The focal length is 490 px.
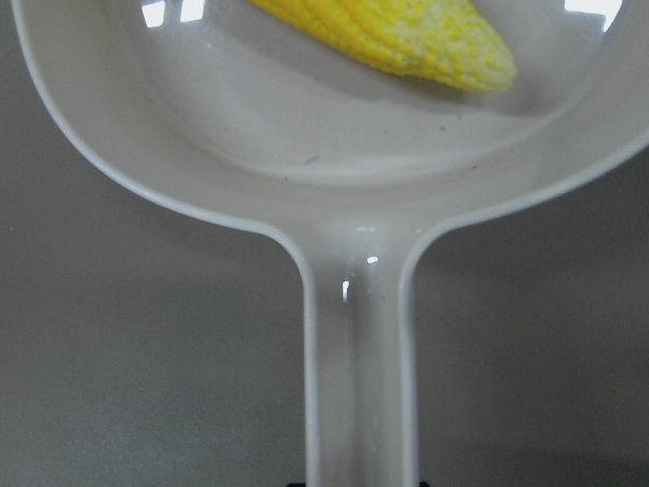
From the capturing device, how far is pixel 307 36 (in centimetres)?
17.7

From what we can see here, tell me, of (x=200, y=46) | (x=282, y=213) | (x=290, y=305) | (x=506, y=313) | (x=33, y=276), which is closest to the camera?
(x=282, y=213)

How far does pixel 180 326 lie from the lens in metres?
0.25

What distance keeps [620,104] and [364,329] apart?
0.12 meters

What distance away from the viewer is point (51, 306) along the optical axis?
0.26 m

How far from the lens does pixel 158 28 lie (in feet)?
0.61

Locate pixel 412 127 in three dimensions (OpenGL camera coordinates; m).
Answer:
(0.032, 0.042, -0.176)

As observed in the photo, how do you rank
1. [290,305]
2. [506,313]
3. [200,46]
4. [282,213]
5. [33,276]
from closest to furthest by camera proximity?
[282,213] < [200,46] < [506,313] < [290,305] < [33,276]

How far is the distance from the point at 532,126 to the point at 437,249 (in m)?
0.07

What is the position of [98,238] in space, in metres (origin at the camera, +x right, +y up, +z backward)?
(-0.114, 0.002, -0.246)

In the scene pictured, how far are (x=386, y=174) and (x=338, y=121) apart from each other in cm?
2.7

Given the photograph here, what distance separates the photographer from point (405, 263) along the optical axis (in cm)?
16.1

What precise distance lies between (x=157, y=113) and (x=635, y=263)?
199mm

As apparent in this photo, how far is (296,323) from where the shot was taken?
0.24m

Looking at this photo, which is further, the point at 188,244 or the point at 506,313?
the point at 188,244

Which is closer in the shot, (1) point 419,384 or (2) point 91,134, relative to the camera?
(2) point 91,134

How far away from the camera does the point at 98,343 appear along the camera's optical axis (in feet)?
0.87

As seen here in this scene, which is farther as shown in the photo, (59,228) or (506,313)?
(59,228)

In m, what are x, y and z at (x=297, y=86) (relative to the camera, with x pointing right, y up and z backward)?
(-0.010, 0.058, -0.182)

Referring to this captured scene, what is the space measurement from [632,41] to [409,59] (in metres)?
0.09

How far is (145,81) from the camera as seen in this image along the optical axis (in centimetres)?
18.7

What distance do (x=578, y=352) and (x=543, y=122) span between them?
106 millimetres

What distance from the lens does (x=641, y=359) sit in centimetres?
20.9
